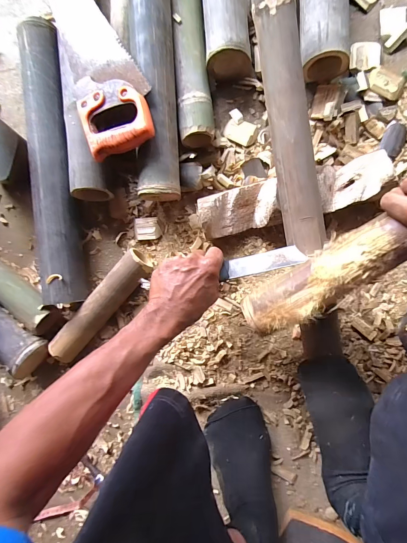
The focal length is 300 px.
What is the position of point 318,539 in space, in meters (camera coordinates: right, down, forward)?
(0.175, 0.409, 0.454)

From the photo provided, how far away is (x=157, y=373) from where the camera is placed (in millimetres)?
545

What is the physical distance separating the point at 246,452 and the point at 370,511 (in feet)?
0.595

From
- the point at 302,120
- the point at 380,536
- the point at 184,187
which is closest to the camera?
the point at 380,536

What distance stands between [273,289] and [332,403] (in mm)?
183

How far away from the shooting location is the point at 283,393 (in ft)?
1.657

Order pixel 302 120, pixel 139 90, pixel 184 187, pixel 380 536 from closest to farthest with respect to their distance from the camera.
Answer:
1. pixel 380 536
2. pixel 302 120
3. pixel 139 90
4. pixel 184 187

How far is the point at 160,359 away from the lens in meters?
0.540

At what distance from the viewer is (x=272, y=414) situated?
20.03 inches

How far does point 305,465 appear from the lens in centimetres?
49.5

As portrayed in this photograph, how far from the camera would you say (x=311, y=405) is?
42.9 centimetres

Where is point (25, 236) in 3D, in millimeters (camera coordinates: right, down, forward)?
(-352, -70, 590)

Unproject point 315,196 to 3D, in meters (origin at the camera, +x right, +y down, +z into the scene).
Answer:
(0.158, -0.107, 0.421)

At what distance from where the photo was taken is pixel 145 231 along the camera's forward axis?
546 mm

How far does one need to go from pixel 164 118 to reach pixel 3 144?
0.276 m

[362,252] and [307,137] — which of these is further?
[307,137]

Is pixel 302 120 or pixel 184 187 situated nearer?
pixel 302 120

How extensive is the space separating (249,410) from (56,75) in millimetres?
671

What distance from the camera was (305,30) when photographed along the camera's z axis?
0.471 metres

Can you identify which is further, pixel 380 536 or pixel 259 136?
pixel 259 136

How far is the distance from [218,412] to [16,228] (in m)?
0.525

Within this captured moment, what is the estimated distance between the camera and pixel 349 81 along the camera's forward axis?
498 mm

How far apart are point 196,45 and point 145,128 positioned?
0.187 meters
